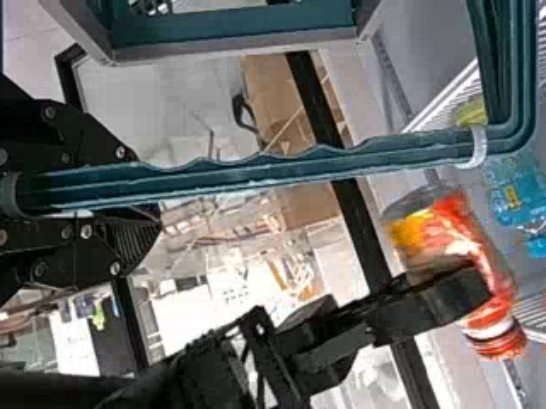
[INFO] the spot at pixel 430,145 vs the spot at pixel 314,72 closest: spot at pixel 430,145
[INFO] distance between the spot at pixel 430,145 and the spot at pixel 314,264 (m): 1.1
[INFO] depth of the spot at pixel 270,261 (m): 1.3
[INFO] distance camera to the spot at pixel 314,264 (m): 1.2
[INFO] distance from the spot at pixel 318,280 to the spot at pixel 229,290 (m): 0.3
[INFO] the spot at pixel 229,290 depth value (m): 1.3
[INFO] distance camera to the spot at pixel 222,311 (m): 1.3
[INFO] the spot at pixel 318,280 depth (m): 1.2
